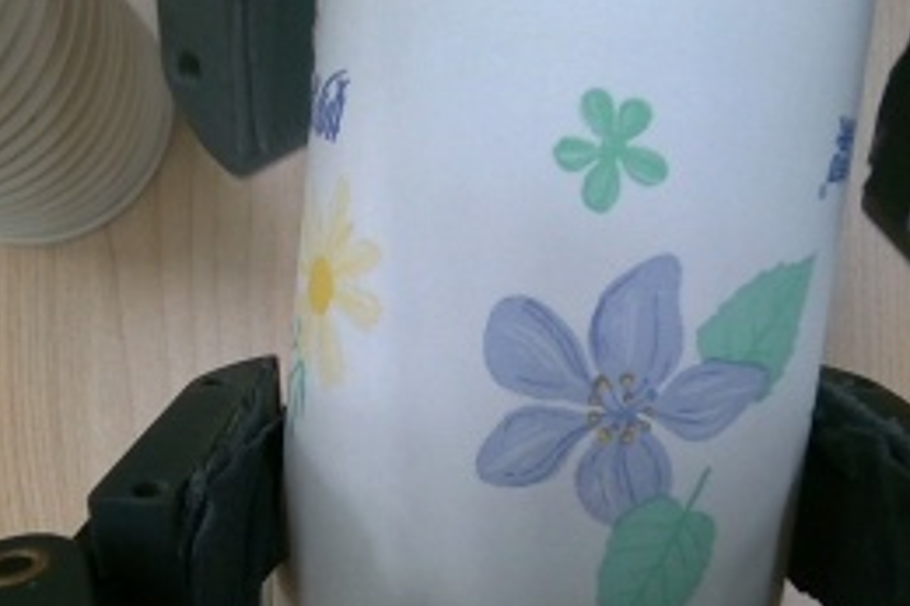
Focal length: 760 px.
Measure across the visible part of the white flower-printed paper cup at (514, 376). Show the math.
Physical size: about 5.2 cm
Opposite edges: (296, 358), (809, 401)
Size in pixels = sqrt((809 - 296)^2 + (401 - 358)^2) = 515 px
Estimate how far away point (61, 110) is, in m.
0.152
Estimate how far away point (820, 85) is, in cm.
6.5
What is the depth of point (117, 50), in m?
0.165
